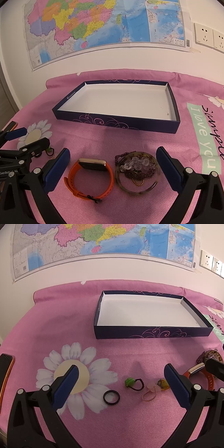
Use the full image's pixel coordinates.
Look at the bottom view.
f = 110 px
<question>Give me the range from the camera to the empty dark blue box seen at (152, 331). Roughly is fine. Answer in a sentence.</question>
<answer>From the viewpoint of this photo, the empty dark blue box seen at (152, 331) is 192 mm away.</answer>
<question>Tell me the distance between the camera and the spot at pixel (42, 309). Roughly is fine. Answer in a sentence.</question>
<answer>Seen from the camera, the spot at pixel (42, 309) lies at a depth of 319 mm.</answer>
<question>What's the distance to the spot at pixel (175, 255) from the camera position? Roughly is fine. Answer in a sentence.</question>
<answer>The camera's distance to the spot at pixel (175, 255) comes out to 280 mm.</answer>
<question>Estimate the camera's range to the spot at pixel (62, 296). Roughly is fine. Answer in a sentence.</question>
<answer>Along the camera's viewing axis, the spot at pixel (62, 296) is 397 mm out.</answer>
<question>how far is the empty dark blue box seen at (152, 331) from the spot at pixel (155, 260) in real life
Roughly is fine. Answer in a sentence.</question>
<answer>The distance separating the spot at pixel (155, 260) and the empty dark blue box seen at (152, 331) is roughly 326 mm.</answer>
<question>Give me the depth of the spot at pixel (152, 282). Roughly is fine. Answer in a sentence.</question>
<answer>The camera sees the spot at pixel (152, 282) at a depth of 373 mm.</answer>
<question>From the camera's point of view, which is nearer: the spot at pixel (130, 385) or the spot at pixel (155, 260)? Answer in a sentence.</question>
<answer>In the depth comparison of the spot at pixel (130, 385) and the spot at pixel (155, 260), the closer one is the spot at pixel (130, 385).</answer>
